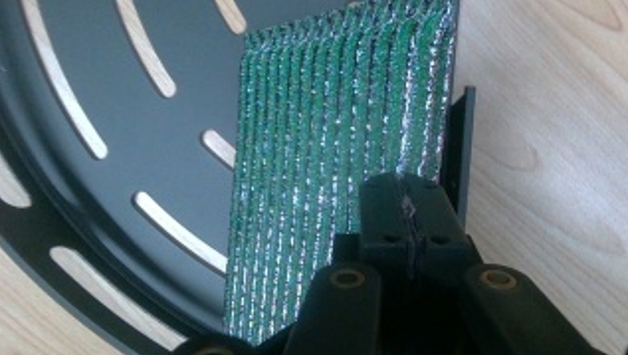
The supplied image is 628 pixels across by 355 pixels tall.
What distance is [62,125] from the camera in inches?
7.78

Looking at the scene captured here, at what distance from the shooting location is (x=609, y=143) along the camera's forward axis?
0.166 m

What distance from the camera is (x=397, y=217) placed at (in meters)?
0.088

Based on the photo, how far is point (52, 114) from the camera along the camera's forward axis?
0.198 meters

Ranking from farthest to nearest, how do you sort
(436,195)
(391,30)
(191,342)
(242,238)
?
(242,238)
(391,30)
(436,195)
(191,342)

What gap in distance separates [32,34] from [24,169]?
0.193 ft

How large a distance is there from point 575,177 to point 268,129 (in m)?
0.125

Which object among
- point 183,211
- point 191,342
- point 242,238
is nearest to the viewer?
point 191,342

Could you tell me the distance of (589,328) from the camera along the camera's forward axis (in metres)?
0.168

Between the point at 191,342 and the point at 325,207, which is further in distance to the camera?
the point at 325,207

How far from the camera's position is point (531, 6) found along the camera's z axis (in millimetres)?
169

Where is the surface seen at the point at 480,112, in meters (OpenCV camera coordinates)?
(0.069, -0.027, 0.173)

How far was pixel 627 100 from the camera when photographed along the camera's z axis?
164mm

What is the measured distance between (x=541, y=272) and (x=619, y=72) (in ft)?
0.288

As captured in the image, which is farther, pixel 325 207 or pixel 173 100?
pixel 173 100

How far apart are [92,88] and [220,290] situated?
0.340 feet

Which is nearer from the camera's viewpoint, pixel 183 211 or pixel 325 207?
pixel 325 207

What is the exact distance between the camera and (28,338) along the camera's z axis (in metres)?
0.202

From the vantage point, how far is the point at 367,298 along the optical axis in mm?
67

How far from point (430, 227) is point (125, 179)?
152 millimetres

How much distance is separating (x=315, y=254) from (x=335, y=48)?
65 millimetres

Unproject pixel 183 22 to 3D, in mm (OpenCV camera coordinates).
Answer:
(-55, -65, 190)

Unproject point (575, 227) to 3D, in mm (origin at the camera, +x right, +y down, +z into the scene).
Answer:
(108, 20, 168)
